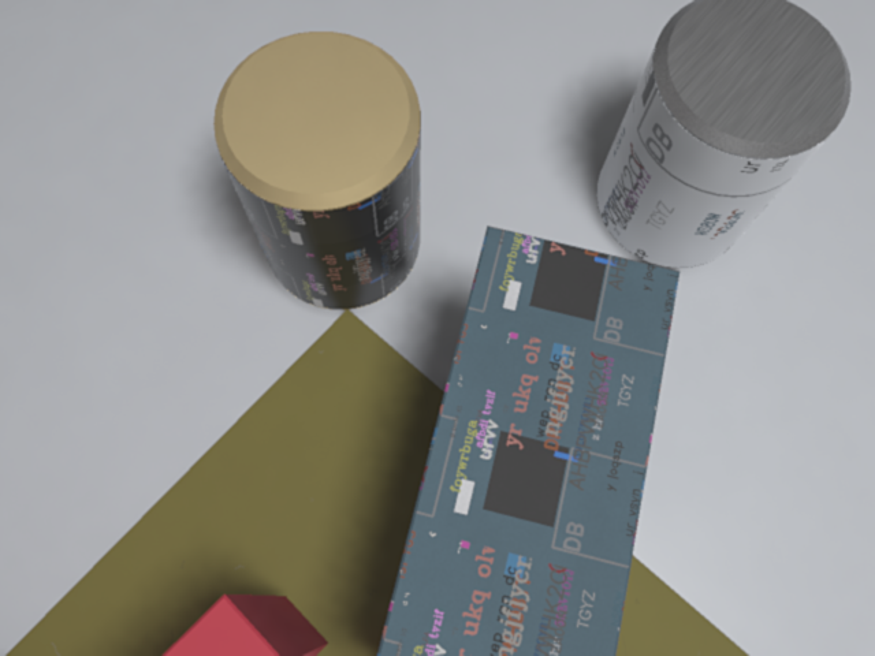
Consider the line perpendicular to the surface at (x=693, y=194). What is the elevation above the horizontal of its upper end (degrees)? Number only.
0
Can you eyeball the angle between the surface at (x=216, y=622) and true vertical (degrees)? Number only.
90
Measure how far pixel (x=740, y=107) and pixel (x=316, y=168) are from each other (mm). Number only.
154
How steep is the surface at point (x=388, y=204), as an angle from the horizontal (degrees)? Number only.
90
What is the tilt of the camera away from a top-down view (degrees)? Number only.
19
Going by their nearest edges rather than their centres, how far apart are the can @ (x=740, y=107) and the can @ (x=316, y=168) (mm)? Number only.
88
